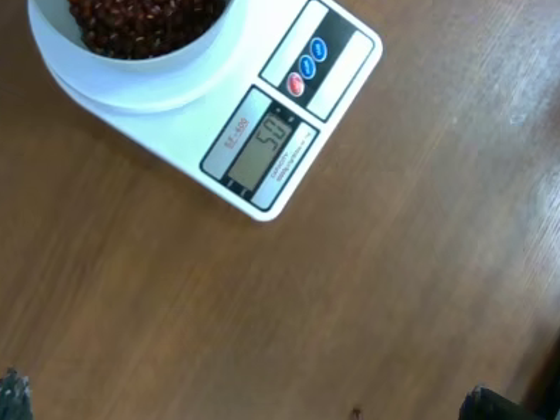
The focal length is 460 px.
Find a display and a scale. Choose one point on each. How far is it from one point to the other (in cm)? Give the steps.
Display: pixel (268, 139), depth: about 31.0 cm
Scale: pixel (233, 112), depth: about 30.6 cm
Difference across the image: about 2.9 cm
Depth difference = 31.0 - 30.6 = 0.4 cm
Straight-line distance = sqrt(difference across the image^2 + depth difference^2) = sqrt(2.9^2 + 0.4^2) = 2.9 cm
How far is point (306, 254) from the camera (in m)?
0.325
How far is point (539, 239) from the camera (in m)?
0.328
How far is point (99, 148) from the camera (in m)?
0.326
